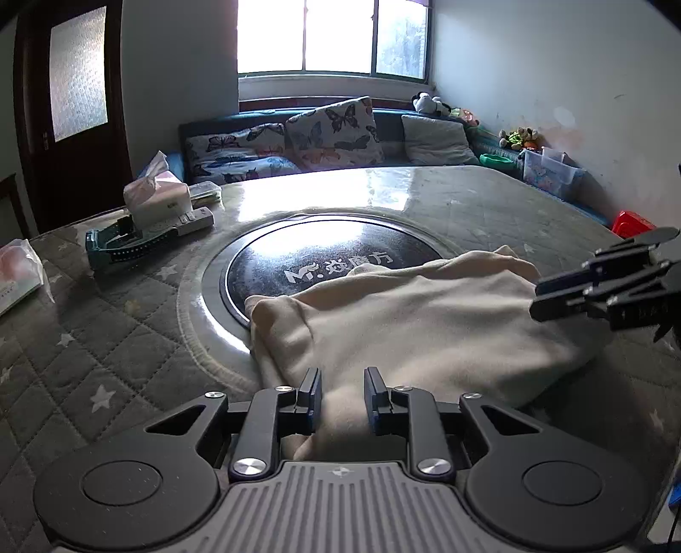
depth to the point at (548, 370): 0.17 meters
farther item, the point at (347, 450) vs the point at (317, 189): the point at (317, 189)
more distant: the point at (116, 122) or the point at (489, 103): the point at (489, 103)
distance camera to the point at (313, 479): 0.06 meters
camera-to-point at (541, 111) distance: 1.78 meters
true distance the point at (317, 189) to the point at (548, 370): 0.45 meters
